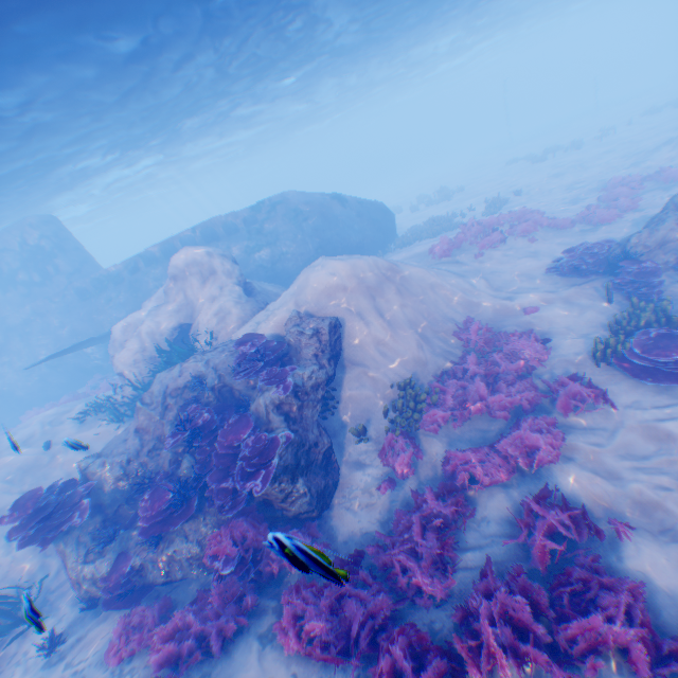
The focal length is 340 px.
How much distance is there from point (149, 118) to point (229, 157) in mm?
27911

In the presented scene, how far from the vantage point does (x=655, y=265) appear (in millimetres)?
9977

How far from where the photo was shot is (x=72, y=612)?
8.22 m

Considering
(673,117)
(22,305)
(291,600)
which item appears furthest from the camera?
(673,117)

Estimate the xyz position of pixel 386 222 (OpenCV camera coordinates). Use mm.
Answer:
(3146, -7742, 22625)

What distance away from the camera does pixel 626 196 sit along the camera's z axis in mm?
16906

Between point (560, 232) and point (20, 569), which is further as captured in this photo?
point (560, 232)

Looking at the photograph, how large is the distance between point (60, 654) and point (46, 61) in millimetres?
16283

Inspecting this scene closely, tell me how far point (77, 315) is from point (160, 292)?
934 cm

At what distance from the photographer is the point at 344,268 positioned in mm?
11133

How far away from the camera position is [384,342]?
10359mm

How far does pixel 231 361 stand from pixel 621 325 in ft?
36.1

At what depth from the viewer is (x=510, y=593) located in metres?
5.10

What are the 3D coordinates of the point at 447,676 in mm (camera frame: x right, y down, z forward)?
(1456, 4526, 4547)

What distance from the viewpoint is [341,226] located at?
20719mm

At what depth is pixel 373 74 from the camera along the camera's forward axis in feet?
106

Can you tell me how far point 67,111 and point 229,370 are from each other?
558 inches

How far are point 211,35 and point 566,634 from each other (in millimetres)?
19863

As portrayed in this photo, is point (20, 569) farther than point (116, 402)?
No

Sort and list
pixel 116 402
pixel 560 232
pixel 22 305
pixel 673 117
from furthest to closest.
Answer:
1. pixel 673 117
2. pixel 22 305
3. pixel 560 232
4. pixel 116 402

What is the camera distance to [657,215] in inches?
472

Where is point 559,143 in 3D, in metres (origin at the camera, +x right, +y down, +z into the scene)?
(23.35, -20.67, 35.84)

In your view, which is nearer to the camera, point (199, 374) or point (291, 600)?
point (291, 600)
